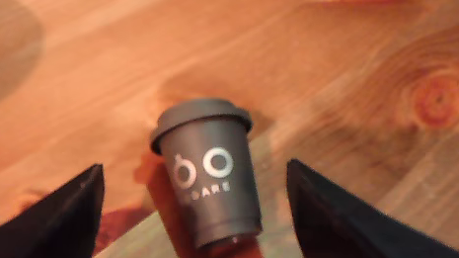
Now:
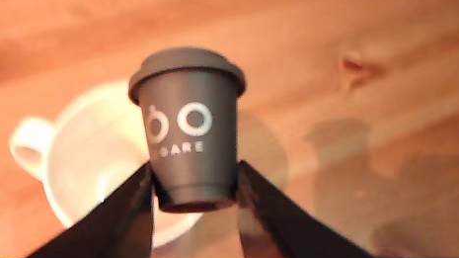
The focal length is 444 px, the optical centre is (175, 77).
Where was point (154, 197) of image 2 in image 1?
on the gripper
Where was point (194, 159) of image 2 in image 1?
moved
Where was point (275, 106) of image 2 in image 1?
out of view
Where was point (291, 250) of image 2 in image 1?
on the gripper
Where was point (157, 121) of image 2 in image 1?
moved
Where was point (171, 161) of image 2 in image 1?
moved
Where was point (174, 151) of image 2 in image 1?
moved
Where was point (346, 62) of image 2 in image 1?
out of view
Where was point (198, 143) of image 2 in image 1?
moved
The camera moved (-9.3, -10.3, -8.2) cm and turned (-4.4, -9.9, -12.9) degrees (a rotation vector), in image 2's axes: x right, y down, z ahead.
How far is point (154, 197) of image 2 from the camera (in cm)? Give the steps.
Same point in image 1: it moves with the camera, so can't triangulate
Estimated depth ~ 12.0 cm
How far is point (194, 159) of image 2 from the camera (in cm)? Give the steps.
Same point in image 1: it moved, so can't triangulate
Estimated depth ~ 11.6 cm
